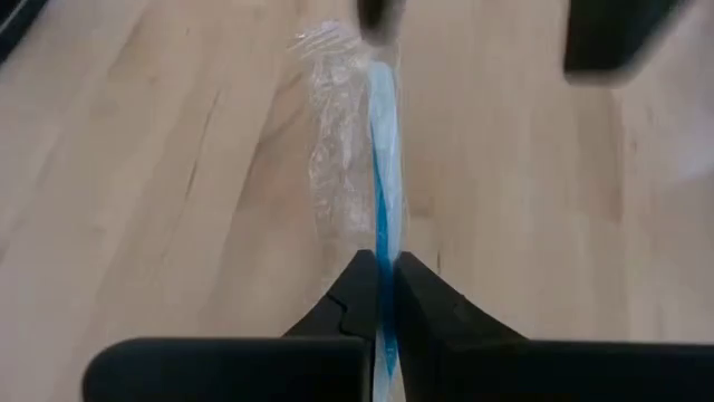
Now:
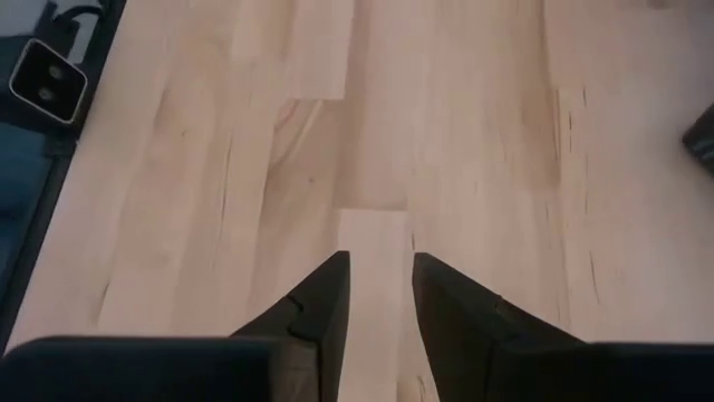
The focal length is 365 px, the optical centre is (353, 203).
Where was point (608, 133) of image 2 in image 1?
[678, 163]
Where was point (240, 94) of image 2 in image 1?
[236, 45]
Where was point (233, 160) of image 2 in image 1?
[214, 122]
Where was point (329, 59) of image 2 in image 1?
[354, 25]
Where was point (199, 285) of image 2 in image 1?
[136, 281]
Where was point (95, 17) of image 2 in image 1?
out of view
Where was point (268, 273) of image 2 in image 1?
[238, 276]
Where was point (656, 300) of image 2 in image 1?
out of view
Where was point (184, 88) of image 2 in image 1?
[165, 27]
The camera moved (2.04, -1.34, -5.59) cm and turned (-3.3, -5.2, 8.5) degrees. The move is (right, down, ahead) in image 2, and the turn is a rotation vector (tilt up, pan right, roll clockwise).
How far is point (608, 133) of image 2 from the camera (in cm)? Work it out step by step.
In image 1: (678, 163)
Lens distortion: small
With the camera's turn undone = (678, 163) rotated by (3.3, 5.2, -8.5) degrees = (735, 81)
Disparity in x = 735 − 608 = 127 px
Pixels from centre = 735 − 353 = 382 px
Depth = (focal length × move right − pixels from centre × move ahead) / disparity = (365 × 2.04 − 382 × (-5.59)) / 127 = (744.6 − (-2135.38)) / 127 = 2879.98 / 127 = 22.7 cm
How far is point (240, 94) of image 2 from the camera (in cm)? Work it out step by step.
In image 1: (236, 45)
Lens distortion: small
With the camera's turn undone = (236, 45) rotated by (3.3, 5.2, -8.5) degrees = (246, 41)
Disparity in y = 41 − 94 = -53 px
Pixels from centre = 41 − 203 = -162 px
Depth = (focal length × move down − pixels from centre × move ahead) / disparity = (365 × (-1.34) − (-162) × (-5.59)) / (-53) = (-489.1 − 905.58) / (-53) = -1394.68 / (-53) = 26.3 cm
